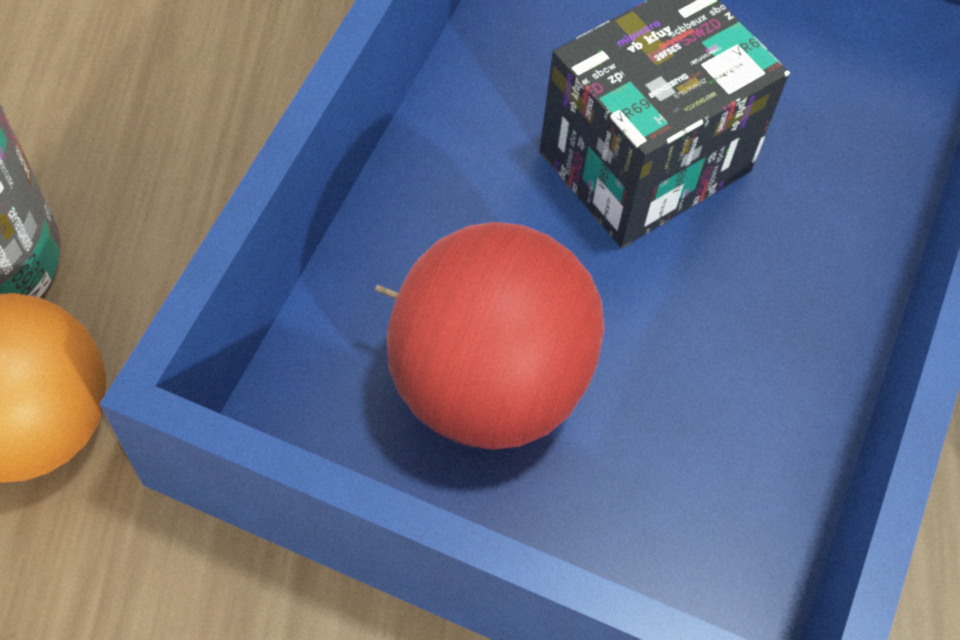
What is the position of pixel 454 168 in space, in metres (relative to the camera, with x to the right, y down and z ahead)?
(-0.011, -0.066, 0.564)

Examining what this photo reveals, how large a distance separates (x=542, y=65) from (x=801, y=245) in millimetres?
143

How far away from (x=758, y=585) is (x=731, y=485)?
40 millimetres

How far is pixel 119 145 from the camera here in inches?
22.30

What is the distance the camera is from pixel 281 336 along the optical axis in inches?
20.57

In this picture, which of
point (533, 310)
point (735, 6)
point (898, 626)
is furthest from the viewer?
point (735, 6)

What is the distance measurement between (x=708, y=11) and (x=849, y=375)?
0.514 feet

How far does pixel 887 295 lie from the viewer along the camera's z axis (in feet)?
1.778

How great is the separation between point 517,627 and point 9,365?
0.643ft

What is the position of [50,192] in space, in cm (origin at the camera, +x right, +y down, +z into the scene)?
(-18.3, -5.4, 55.4)

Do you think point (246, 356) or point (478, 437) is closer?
point (478, 437)

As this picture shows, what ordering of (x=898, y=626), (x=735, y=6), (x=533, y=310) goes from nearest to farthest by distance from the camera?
(x=533, y=310) < (x=898, y=626) < (x=735, y=6)

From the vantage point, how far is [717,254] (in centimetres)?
54.8

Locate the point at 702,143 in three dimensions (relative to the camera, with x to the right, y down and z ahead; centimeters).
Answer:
(8.7, -6.9, 51.1)

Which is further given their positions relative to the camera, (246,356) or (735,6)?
(735,6)

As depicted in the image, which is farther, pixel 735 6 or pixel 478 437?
pixel 735 6

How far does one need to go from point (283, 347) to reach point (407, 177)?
0.313 ft

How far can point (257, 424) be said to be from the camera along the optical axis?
0.504 m

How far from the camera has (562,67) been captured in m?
0.509

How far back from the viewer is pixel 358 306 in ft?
1.739

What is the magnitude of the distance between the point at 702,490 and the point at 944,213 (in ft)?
0.516

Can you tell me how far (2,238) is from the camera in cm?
48.0

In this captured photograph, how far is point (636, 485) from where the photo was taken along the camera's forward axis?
49.8 centimetres
